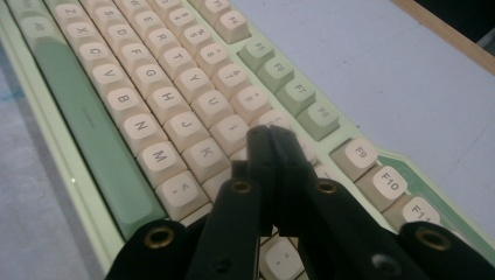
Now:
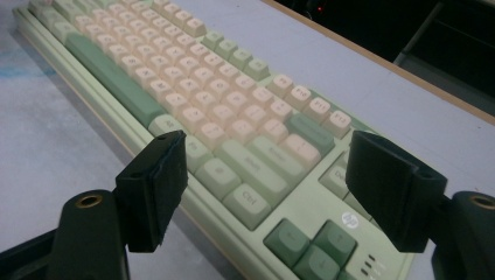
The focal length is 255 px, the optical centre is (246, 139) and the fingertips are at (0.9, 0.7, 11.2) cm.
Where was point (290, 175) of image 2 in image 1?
out of view
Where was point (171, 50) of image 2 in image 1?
[188, 76]
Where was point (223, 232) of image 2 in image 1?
out of view
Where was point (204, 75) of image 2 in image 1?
[234, 129]
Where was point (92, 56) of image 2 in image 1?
[62, 86]
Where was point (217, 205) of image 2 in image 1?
out of view
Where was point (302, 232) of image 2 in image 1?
out of view
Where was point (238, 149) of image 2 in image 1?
out of view
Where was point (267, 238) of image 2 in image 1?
out of view
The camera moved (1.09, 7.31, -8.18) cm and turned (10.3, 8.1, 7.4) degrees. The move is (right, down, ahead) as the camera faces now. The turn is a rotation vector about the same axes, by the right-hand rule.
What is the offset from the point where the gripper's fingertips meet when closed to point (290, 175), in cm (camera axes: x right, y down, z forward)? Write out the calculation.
Same point in image 1: out of view, so can't triangulate
Estimated depth ≈ 15.5 cm
Right of the camera = (x - centre x) * depth / focal length = (290 - 246) * 15.5 / 255 = 2.7 cm
Down from the camera = (y - centre y) * depth / focal length = (175 - 139) * 15.5 / 255 = 2.2 cm
From the fingertips = (right, down, depth) - fingertips = (2.7, 2.2, 15.5) - (0.9, 0.7, 11.2) = (1.8, 1.5, 4.3) cm
Between the fingers? no
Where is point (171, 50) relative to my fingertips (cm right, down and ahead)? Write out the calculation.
Same point in image 1: (188, 76)
Lens distortion: small
Corrected for the turn = (188, 76) rotated by (-10.3, -8.1, -7.4) degrees = (146, 132)
Disparity in y = 132 - 50 = 82 px
Pixels from centre = 132 - 139 = -7 px
Depth = (focal length * move down - pixels from centre * move ahead) / disparity = (255 * 7.31 - (-7) * (-8.18)) / 82 = (1864.05 - 57.26) / 82 = 1806.79 / 82 = 22.0 cm
Right of the camera ≈ -6.6 cm
Down from the camera ≈ -7.8 cm
From the fingertips = (right, down, depth) - fingertips = (-6.6, -7.8, 22.0) - (0.9, 0.7, 11.2) = (-7.5, -8.5, 10.8) cm
Between the fingers? no
